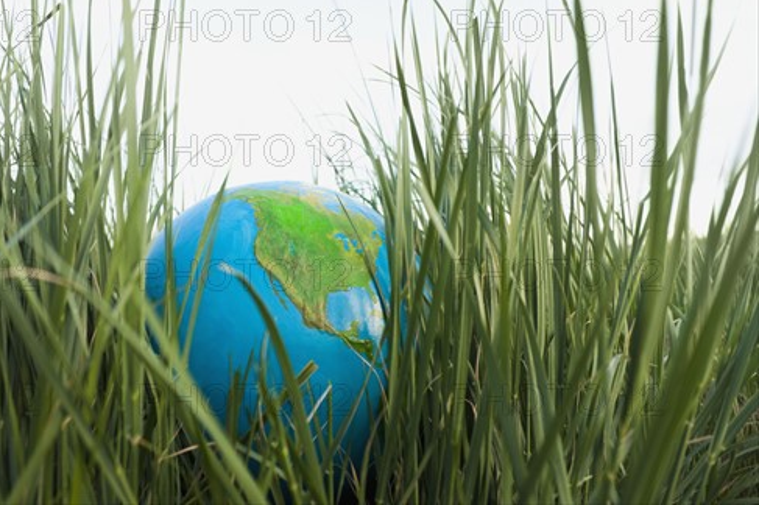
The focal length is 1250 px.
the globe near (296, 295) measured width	0.29 m
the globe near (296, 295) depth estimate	1.27 m
